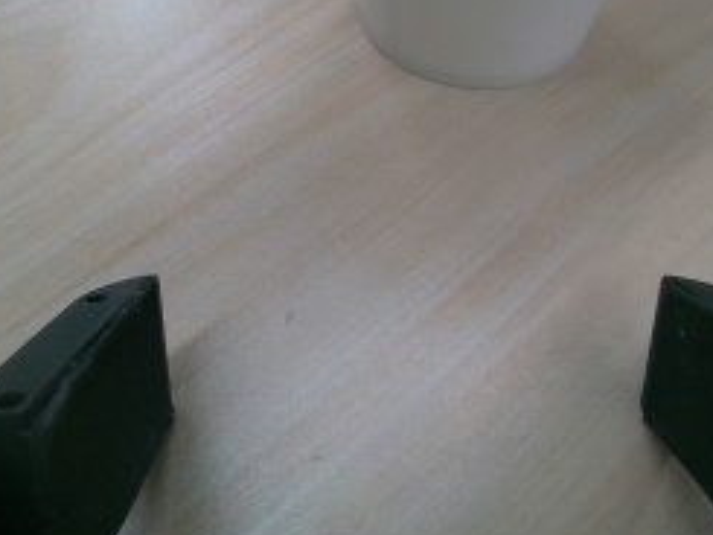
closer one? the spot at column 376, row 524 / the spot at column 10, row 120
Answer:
spot at column 376, row 524
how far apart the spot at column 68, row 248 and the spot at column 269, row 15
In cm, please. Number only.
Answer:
8.1
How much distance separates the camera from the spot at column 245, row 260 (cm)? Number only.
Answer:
13.1
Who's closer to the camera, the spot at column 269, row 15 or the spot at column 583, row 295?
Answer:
spot at column 583, row 295
